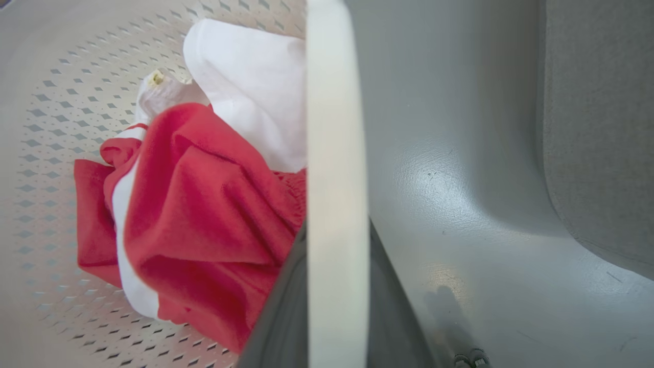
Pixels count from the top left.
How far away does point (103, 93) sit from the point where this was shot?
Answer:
20.6 cm.
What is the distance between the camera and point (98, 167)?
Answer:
20.5 cm.
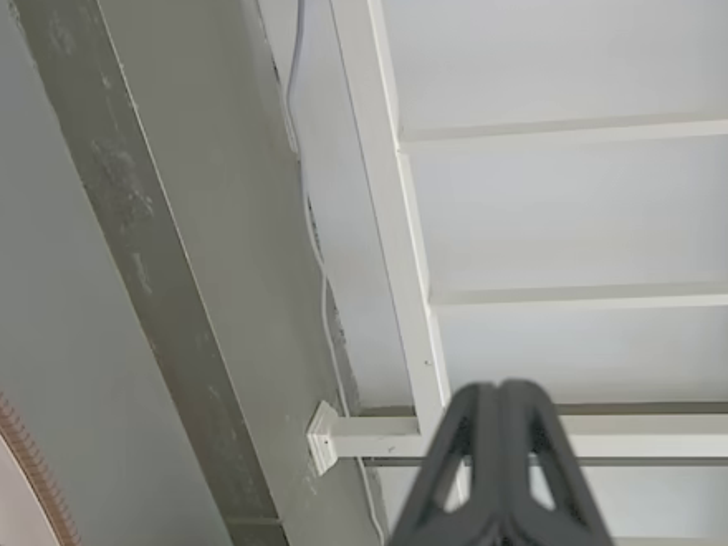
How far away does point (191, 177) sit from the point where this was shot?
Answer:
79.2 cm.
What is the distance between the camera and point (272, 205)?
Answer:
96.7 cm.
